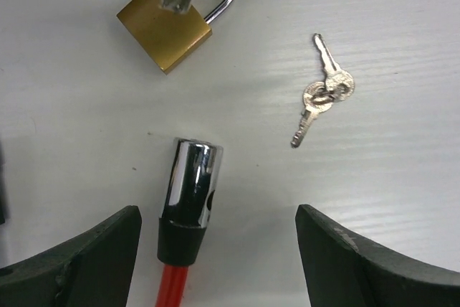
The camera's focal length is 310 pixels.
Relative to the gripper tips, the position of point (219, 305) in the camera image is lower.
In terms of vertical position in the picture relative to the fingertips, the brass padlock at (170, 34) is further up.
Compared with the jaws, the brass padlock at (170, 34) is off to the left.
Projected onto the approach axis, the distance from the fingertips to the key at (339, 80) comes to 53 millimeters.
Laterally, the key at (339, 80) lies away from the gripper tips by 61 millimeters to the right.
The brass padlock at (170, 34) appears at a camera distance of 149 millimeters.
